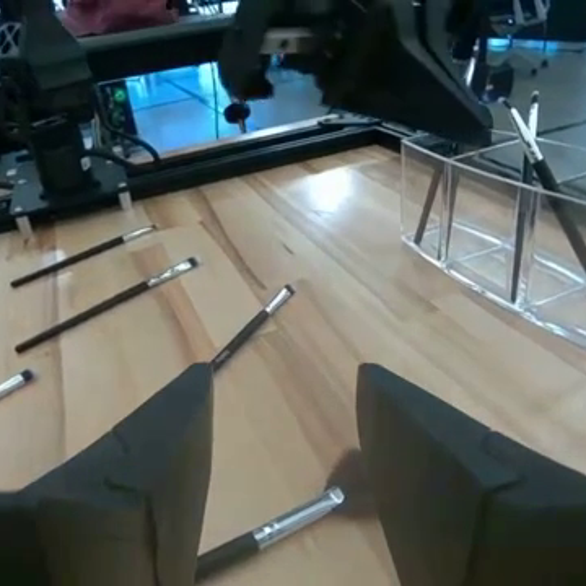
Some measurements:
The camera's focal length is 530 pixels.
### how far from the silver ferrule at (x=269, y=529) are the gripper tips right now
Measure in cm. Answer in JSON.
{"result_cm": 12.5}

